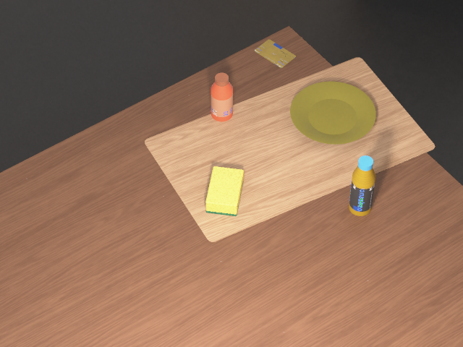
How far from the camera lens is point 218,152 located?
2.840 meters

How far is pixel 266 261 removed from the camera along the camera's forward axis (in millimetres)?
2653

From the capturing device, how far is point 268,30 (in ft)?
14.048

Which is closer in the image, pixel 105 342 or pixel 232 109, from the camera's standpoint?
pixel 105 342

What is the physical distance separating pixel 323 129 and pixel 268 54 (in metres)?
0.266

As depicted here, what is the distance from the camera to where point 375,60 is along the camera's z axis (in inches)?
165.14

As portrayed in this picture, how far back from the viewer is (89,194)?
2765 mm

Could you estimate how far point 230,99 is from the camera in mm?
2857

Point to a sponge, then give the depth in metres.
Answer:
[224, 191], 2.723 metres

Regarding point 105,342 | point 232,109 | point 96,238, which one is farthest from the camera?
point 232,109

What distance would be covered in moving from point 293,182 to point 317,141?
0.387 ft

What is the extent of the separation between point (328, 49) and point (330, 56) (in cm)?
3.4

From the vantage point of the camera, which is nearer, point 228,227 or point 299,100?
point 228,227

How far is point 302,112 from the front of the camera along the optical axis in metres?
2.906

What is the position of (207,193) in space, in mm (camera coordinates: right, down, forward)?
(-49, 42, 2721)

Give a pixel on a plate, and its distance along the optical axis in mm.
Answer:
[333, 113], 2912 mm

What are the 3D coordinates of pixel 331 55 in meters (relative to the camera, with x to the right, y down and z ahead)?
(0.325, -0.384, 4.209)

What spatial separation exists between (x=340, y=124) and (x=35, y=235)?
28.32 inches

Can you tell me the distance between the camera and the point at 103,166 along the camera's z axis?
9.237 ft
